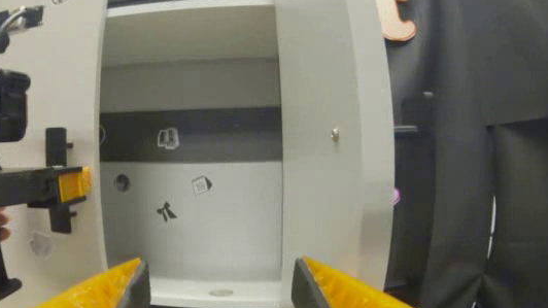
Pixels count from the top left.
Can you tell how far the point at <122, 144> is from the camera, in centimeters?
That's 45.9 centimeters.
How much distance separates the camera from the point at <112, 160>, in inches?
The depth is 18.1 inches.
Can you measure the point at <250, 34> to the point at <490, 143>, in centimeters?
Straight line: 58.0 centimeters.
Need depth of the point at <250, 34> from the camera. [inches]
Estimated at 14.6 inches.
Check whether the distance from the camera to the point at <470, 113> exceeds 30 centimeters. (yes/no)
Yes
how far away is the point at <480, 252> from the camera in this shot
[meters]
Roughly 0.617 meters from the viewpoint.
